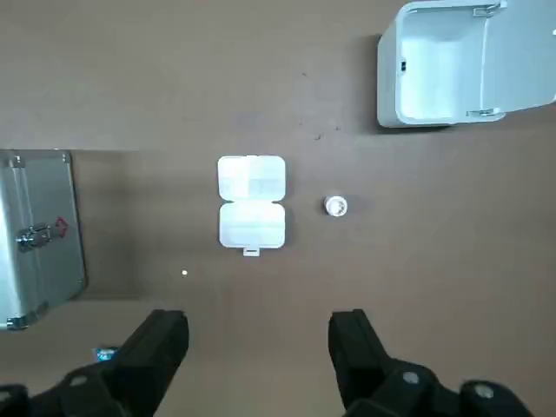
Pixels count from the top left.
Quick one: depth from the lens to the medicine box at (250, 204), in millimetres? The camera is 565 millimetres from the medicine box at (250, 204).
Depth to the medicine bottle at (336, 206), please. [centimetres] 53.6 centimetres, roughly.
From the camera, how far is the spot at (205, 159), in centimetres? Approximately 56.7 centimetres.
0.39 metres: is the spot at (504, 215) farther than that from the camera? yep
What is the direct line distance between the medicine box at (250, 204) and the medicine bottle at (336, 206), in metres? Roughly 0.142 metres in a straight line.
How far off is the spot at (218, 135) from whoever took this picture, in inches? I'd estimate 22.0 inches.
